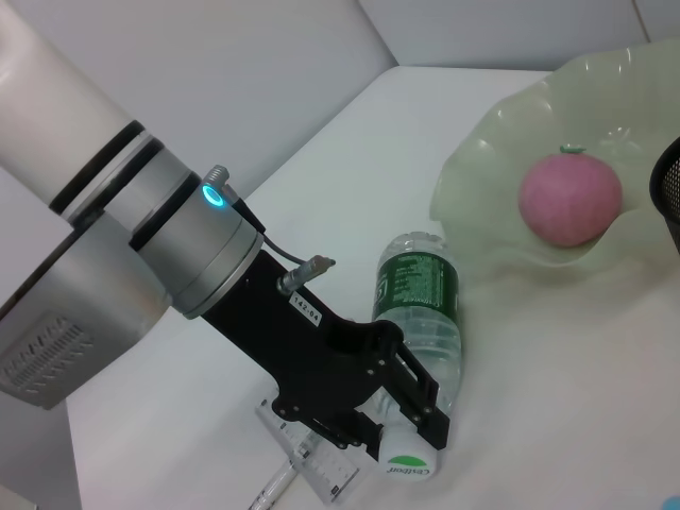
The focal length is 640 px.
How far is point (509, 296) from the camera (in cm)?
44.6
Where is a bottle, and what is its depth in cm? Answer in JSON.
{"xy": [417, 289], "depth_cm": 42.3}
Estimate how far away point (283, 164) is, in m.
0.894
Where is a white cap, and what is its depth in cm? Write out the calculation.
Location: (407, 457)
Endpoints: (379, 452), (437, 452)
Size in pixels = 437 - 379 = 58 px
True size ≈ 3.1 cm
Distance = focal length × true size / size in pixels = 640 × 3.1 / 58 = 34.2 cm
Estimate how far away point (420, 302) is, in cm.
41.4
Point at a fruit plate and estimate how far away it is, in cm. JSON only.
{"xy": [610, 103], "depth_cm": 49.2}
